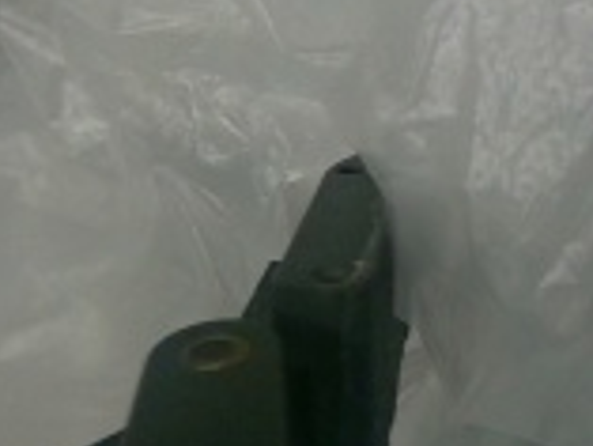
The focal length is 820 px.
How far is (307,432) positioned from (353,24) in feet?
0.287

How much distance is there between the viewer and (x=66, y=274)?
16.0 cm

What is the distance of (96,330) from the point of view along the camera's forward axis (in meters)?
0.154

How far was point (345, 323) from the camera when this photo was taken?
0.245 ft

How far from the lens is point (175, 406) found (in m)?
0.066

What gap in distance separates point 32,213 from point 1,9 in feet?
0.129

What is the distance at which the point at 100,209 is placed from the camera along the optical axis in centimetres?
15.9

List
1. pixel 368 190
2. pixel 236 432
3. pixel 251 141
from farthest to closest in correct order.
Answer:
1. pixel 251 141
2. pixel 368 190
3. pixel 236 432

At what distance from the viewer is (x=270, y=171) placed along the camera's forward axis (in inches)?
5.63

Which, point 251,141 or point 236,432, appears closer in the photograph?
point 236,432

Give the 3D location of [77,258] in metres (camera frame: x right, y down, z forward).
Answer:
(-0.038, 0.006, 0.160)

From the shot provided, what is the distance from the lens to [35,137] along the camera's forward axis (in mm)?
163

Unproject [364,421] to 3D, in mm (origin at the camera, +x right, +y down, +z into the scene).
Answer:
(7, 18, 78)

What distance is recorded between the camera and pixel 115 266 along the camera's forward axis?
0.156m

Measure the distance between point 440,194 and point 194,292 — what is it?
0.193ft

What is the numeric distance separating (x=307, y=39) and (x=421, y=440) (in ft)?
0.237

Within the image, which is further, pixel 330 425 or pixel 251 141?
pixel 251 141

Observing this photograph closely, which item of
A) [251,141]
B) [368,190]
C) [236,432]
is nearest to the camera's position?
[236,432]

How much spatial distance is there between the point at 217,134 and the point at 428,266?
0.058 m

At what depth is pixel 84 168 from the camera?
160mm

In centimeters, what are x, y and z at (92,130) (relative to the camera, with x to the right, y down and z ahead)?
(-3.6, -1.7, 15.9)

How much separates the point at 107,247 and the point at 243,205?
0.028 meters
